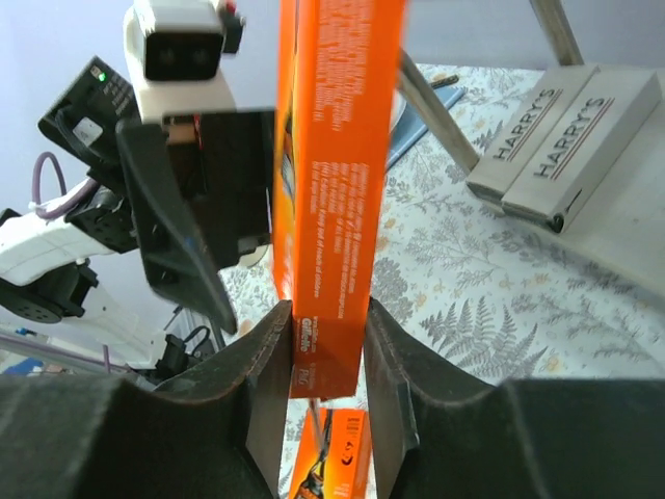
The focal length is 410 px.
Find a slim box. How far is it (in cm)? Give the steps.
Location: (564, 172)
Edges: (529, 220), (639, 70)
Span in the image = sqrt((639 - 529)^2 + (220 - 70)^2) = 186 px
Actual span ≈ 17.7 cm
Depth = focal length * actual span / span in the image = 410 * 17.7 / 186 = 39.0 cm
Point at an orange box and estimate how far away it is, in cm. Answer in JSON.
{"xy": [334, 472], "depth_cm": 47.6}
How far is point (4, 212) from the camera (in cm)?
46.6
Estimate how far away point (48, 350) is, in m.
0.92
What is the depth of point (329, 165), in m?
0.10
